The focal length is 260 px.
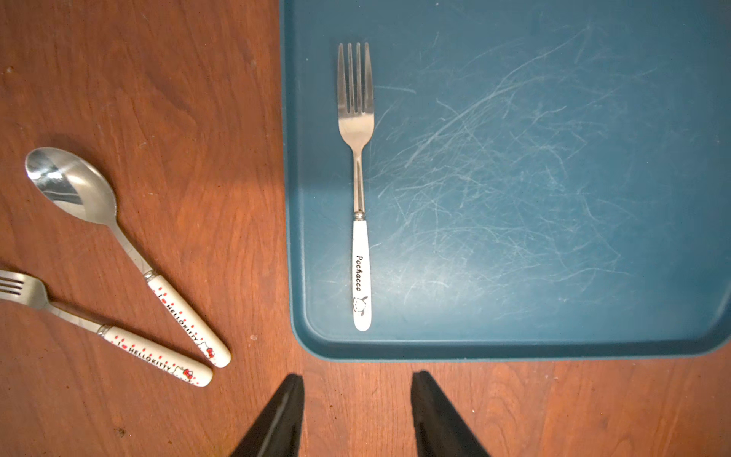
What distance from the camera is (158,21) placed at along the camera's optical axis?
0.154 meters

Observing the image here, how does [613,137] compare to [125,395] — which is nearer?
[613,137]

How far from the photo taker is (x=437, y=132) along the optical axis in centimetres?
17.4

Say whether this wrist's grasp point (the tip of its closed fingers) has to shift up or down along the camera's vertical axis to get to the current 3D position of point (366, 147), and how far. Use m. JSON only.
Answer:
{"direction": "up", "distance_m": 0.104}

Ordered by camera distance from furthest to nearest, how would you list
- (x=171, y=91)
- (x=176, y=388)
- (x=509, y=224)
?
(x=176, y=388)
(x=509, y=224)
(x=171, y=91)

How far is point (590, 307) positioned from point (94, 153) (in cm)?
38.6

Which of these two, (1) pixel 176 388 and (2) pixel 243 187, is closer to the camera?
(2) pixel 243 187

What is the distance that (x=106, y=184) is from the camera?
0.550 feet

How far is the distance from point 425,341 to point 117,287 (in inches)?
9.53

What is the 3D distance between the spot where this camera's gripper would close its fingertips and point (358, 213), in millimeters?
103

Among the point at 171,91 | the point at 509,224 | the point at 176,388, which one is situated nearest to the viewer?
the point at 171,91

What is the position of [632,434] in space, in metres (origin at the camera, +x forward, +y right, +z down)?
(0.257, 0.274, 0.191)

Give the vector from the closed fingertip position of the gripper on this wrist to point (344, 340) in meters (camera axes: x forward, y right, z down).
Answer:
(0.114, -0.013, 0.033)

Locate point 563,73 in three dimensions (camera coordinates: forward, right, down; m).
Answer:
(0.169, 0.134, -0.098)

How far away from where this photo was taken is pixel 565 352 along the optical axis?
21.9cm

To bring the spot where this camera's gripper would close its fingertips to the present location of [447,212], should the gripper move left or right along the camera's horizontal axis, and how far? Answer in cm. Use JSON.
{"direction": "right", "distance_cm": 6.3}

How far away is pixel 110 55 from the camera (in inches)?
6.14

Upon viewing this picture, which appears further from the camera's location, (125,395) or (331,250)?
(125,395)

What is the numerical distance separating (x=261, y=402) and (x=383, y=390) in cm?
10.6

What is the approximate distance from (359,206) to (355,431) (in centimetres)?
19.7

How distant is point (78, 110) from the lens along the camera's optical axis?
16.1cm

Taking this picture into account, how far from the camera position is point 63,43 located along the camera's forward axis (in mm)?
153

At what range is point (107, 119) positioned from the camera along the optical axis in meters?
0.164

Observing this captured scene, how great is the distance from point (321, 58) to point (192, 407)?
0.278 m

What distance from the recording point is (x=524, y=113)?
0.571 ft

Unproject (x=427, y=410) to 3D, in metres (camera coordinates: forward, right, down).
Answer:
(0.074, 0.019, 0.048)

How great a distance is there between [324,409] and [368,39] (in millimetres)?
272
